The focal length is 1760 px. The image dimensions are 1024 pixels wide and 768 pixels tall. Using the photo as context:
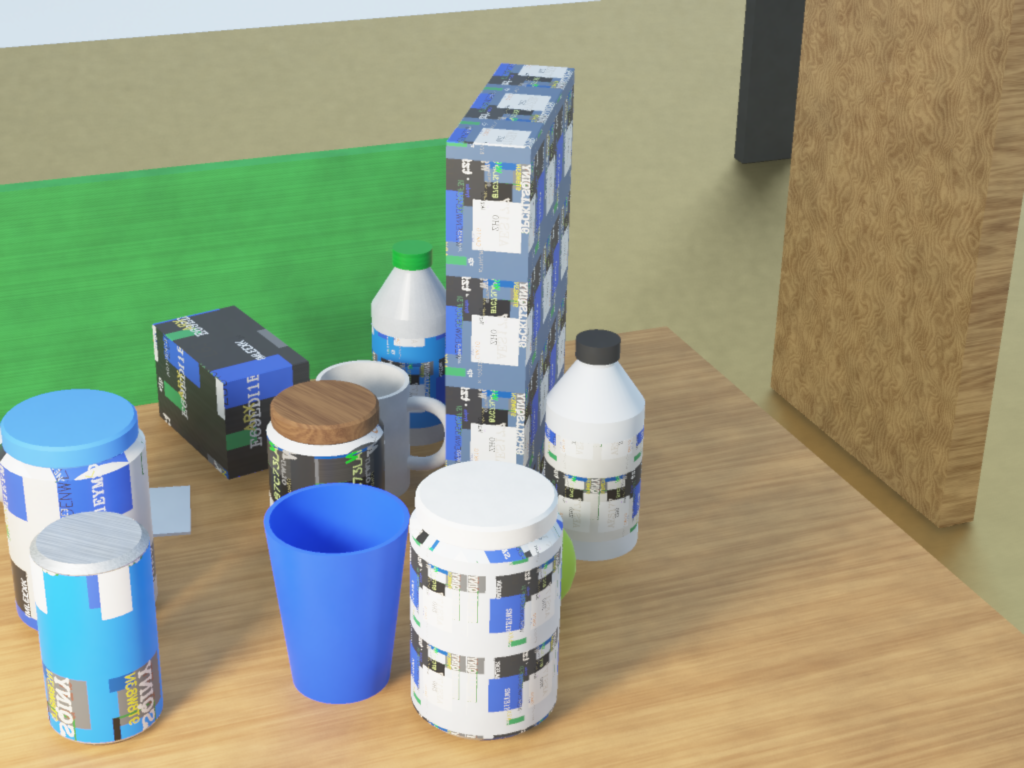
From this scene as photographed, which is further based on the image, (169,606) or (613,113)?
(613,113)

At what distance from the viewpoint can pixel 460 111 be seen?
4.92 m

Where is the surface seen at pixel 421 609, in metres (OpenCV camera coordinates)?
(-0.051, 0.128, 1.003)

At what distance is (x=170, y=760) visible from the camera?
100.4cm

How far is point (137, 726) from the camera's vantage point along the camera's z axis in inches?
40.01

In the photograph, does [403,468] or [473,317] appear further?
[403,468]

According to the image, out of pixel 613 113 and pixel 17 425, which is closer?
pixel 17 425

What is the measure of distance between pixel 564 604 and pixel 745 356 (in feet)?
7.79

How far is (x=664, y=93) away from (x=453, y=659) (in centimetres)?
425.8

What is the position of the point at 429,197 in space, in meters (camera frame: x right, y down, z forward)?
(-0.080, -0.181, 1.715)

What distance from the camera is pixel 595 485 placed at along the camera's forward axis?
3.878ft

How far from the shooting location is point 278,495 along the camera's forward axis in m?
1.19

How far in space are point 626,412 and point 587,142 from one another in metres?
3.58

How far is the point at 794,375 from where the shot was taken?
3.26m

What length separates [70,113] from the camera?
15.852 feet

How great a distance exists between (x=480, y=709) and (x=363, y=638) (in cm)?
8.2

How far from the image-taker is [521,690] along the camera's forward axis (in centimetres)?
101.1
